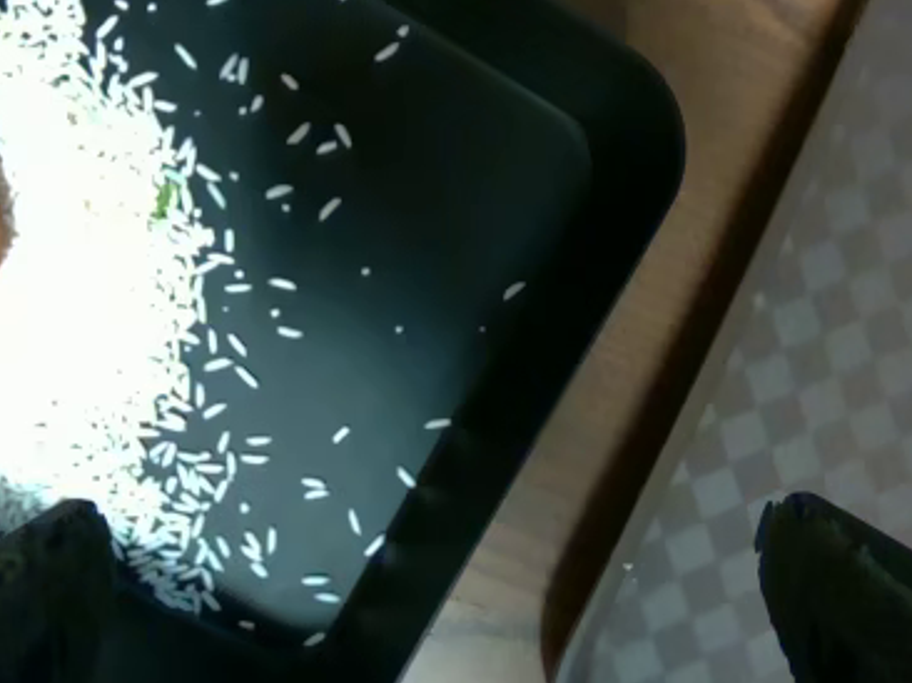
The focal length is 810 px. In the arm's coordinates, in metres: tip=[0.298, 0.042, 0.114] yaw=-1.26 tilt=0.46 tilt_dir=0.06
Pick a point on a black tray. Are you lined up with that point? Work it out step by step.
Black tray: at (507, 180)
Spot straight below the gripper: (373, 377)
Offset right in the picture ≈ 0.035 m
Offset up in the picture ≈ 0.053 m
Picture right, in the arm's axes = (cos(yaw), sin(yaw)) = (cos(-1.26), sin(-1.26)) = (0.306, -0.952)
Picture up, in the arm's axes = (-sin(yaw), cos(yaw)) = (0.952, 0.306)
Move = offset right * picture right + offset up * picture up = 0.035 * (0.306, -0.952) + 0.053 * (0.952, 0.306) = (0.061, -0.017) m
New position = tip + move = (0.298, 0.042) + (0.061, -0.017) = (0.359, 0.025) m
Length of the move = sqrt(0.061^2 + (-0.017)^2) = 0.063 m
Lined up (within 0.02 m)? 0.063 >= 0.02, so no
